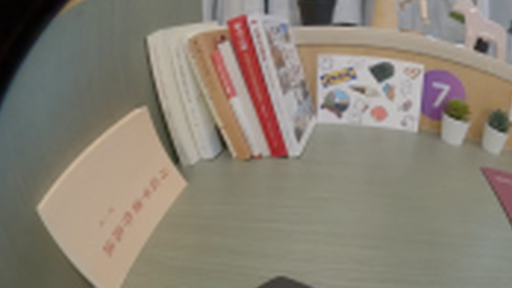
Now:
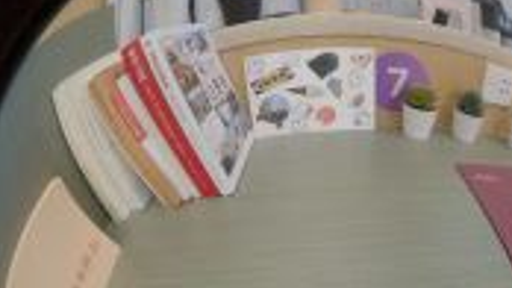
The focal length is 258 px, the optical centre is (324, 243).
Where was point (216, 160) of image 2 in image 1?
[291, 127]
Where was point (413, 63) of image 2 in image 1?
[454, 81]
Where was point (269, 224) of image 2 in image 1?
[327, 182]
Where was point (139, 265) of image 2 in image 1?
[206, 198]
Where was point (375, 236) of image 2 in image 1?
[411, 202]
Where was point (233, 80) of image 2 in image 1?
[306, 71]
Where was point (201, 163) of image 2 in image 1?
[278, 126]
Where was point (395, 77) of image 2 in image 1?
[438, 91]
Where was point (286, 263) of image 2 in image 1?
[340, 208]
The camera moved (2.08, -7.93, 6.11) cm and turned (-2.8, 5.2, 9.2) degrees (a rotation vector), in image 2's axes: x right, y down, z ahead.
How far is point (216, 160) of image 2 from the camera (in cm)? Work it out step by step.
Same point in image 1: (291, 127)
Lens distortion: too large to triangulate
Depth ~ 28.5 cm
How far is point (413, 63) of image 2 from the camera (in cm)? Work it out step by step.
Same point in image 1: (454, 81)
Lens distortion: too large to triangulate
Depth ~ 33.9 cm
